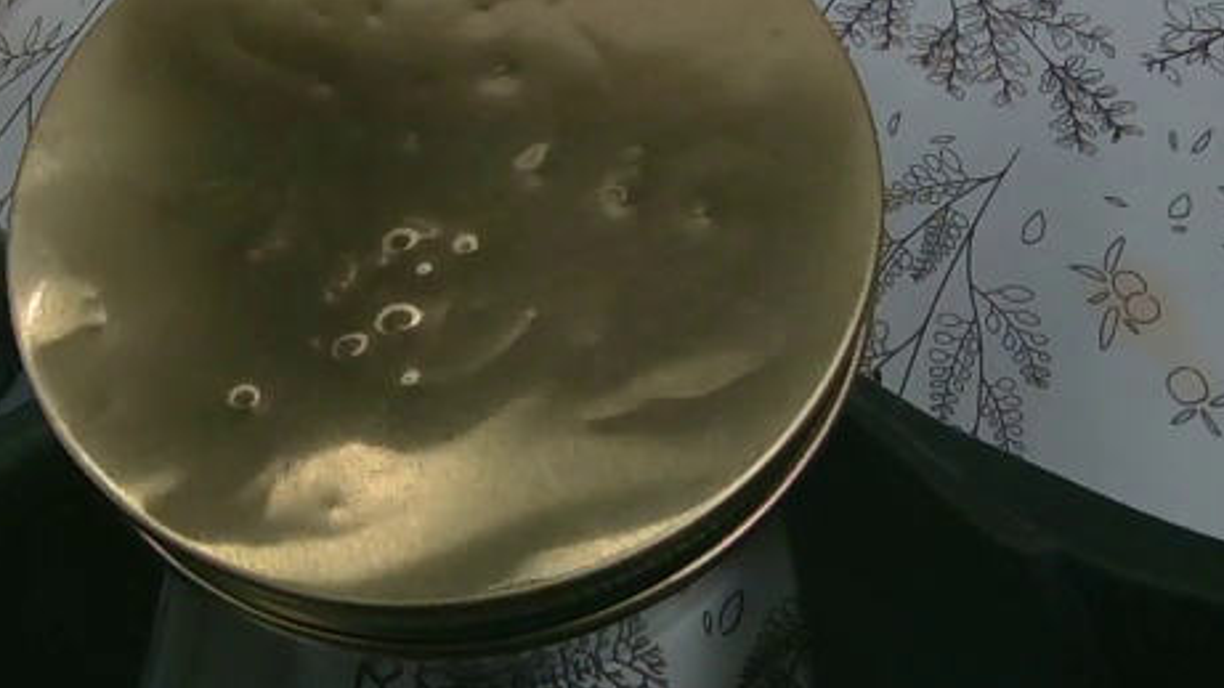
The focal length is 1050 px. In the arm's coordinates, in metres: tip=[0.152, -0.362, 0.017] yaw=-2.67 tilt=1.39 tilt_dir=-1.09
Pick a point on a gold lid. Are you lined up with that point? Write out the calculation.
Gold lid: pixel (442, 256)
Spot straight below the gripper: (479, 364)
Error right in the image ~ 0.000 m
Error up in the image ~ -0.015 m, after correcting for the viewing angle (in raw pixels, the point is above the landing spot)
Image right, in the arm's axes = (cos(yaw), sin(yaw)) = (cos(-2.67), sin(-2.67)) = (-0.891, -0.454)
Image up, in the arm's axes = (-sin(yaw), cos(yaw)) = (0.454, -0.891)
Move = error right * image right + error up * image up = 0.000 * (-0.891, -0.454) + (-0.015) * (0.454, -0.891) = (-0.007, 0.013) m
Goal = tip + move = (0.152, -0.362) + (-0.007, 0.013) = (0.145, -0.349) m
Distance to move = sqrt((-0.007)**2 + 0.013**2) = 0.015 m
Lined up (within 0.02 m)? 0.015 < 0.02, so yes
